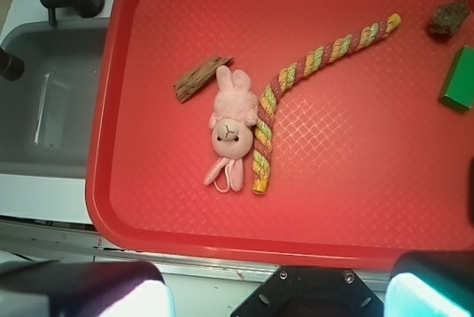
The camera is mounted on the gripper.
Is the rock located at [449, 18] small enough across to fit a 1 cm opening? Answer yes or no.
no
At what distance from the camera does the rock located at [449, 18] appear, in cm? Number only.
27.6
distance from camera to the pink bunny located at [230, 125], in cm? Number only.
25.7
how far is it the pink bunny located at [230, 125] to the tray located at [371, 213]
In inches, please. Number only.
6.1
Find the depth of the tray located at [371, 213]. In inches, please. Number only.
10.9
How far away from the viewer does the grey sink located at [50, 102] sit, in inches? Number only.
11.8
